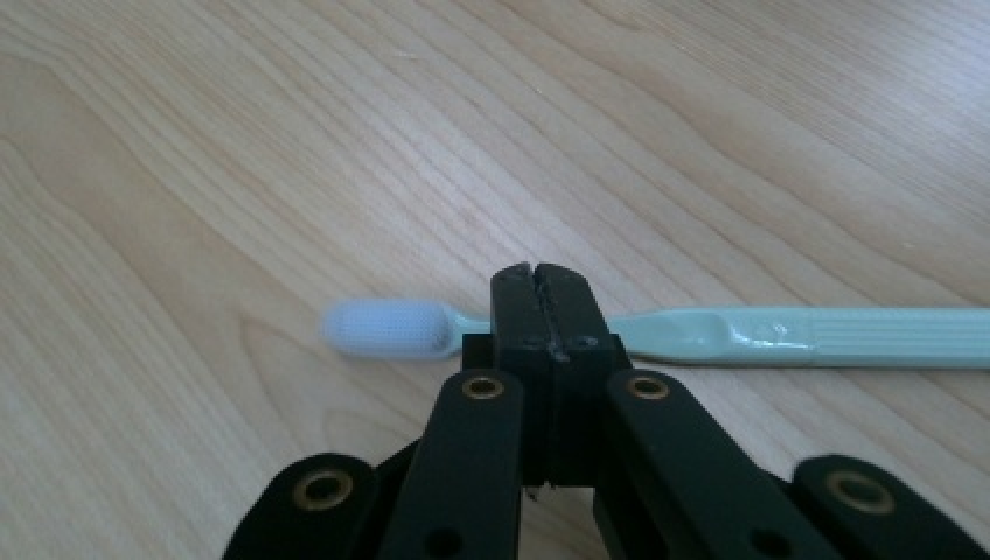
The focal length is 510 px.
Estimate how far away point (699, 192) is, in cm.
12.4
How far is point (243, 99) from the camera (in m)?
0.140
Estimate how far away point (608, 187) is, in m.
0.125
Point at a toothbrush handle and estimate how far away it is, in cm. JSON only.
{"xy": [820, 337], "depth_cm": 10.4}
